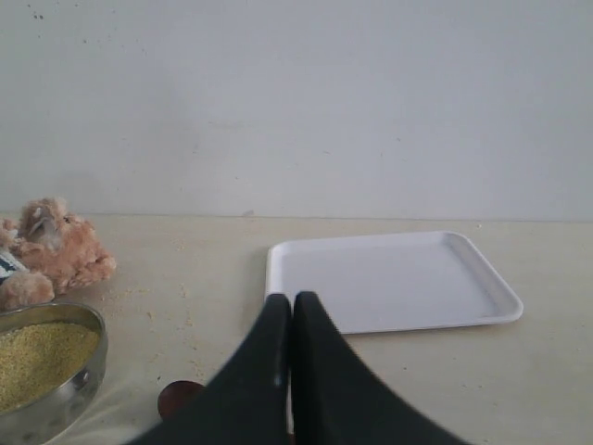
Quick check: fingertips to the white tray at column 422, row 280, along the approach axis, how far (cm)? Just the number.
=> 37
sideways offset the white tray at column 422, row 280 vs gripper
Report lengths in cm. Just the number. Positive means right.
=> 15
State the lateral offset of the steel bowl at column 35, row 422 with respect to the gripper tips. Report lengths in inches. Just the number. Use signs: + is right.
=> -7
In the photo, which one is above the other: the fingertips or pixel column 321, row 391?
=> the fingertips
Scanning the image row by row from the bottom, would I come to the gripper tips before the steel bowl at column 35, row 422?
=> no
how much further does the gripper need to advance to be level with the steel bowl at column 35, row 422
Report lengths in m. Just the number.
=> 0.15
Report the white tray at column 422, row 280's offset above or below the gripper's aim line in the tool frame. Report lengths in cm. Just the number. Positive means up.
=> -20
